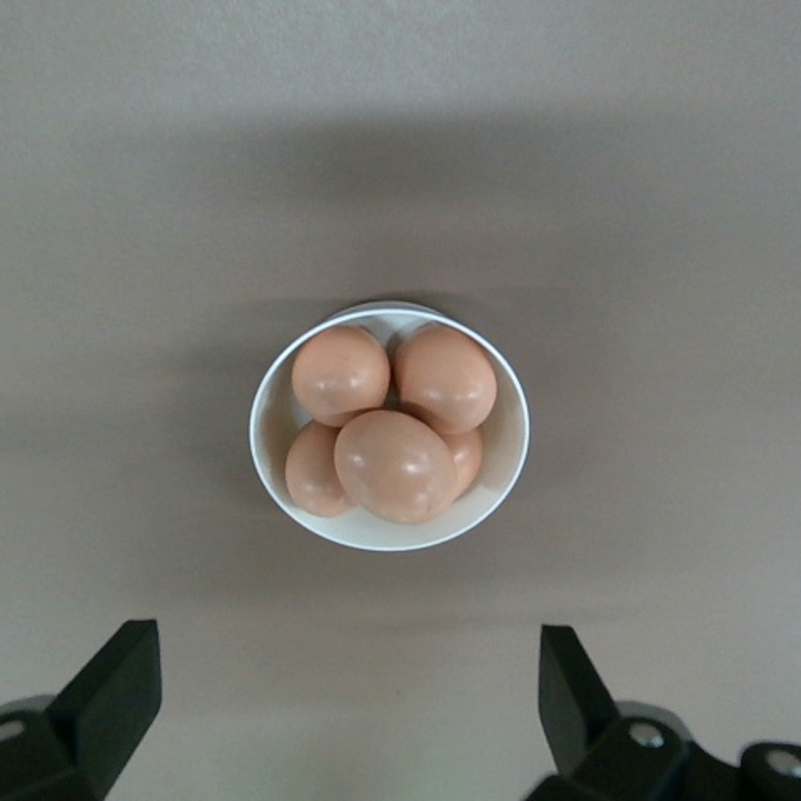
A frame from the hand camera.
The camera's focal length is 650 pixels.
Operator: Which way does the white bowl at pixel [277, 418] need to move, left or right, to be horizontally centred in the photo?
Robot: Right
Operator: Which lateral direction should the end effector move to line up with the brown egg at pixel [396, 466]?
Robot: Right
